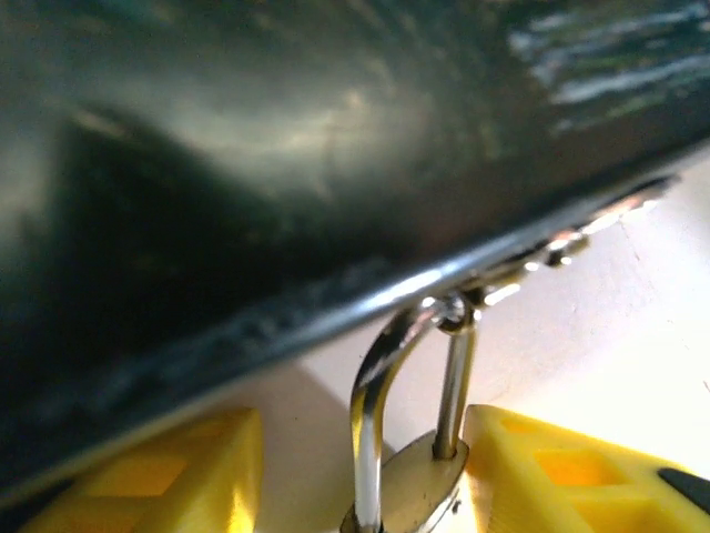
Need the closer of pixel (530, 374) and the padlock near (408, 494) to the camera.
The padlock near (408, 494) is closer.
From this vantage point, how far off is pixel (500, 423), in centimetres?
It's 8.0 centimetres away.
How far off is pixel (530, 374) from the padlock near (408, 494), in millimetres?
~60 millimetres
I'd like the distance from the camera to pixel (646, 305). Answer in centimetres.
About 15.0 centimetres from the camera.
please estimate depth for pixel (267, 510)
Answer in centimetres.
It's roughly 9.4 centimetres from the lens.
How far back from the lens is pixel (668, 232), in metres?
I'd estimate 0.163 metres.
